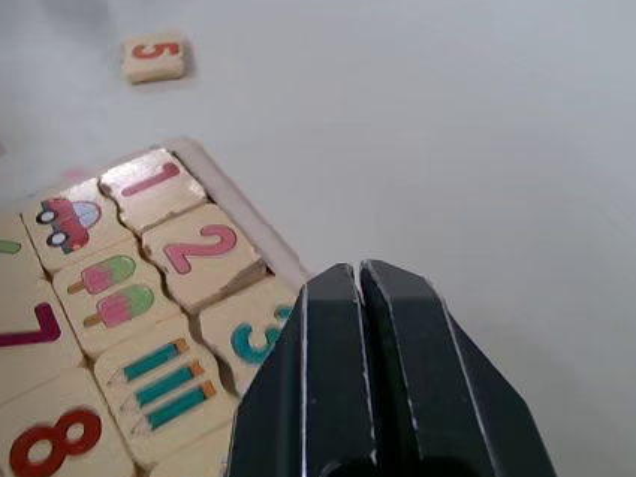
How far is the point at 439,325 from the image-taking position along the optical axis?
0.073m

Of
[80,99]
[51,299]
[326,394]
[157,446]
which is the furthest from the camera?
[80,99]

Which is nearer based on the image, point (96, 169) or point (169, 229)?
point (169, 229)

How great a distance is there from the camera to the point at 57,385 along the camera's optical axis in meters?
0.143

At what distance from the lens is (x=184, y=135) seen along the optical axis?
0.733 ft

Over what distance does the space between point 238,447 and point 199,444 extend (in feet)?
0.248

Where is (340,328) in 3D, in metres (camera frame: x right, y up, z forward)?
(0.003, -0.011, 0.073)

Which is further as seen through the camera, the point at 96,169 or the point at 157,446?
the point at 96,169

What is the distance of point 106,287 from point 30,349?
0.026 m

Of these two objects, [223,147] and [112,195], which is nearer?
[112,195]

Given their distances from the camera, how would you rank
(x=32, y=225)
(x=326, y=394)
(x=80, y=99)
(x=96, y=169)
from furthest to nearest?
(x=80, y=99), (x=96, y=169), (x=32, y=225), (x=326, y=394)

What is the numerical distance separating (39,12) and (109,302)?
217 mm

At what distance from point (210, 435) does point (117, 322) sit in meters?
0.044

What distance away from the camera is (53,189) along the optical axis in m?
0.200

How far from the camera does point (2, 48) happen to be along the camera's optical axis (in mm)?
278

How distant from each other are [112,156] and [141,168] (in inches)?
0.96

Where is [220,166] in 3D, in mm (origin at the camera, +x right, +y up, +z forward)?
(-35, 26, 210)

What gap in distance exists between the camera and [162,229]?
7.01 inches

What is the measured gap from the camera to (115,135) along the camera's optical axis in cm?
22.6

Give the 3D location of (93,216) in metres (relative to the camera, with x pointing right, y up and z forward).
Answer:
(-0.072, 0.007, 0.185)

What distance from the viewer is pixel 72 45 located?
278 mm

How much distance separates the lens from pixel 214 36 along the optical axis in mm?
276
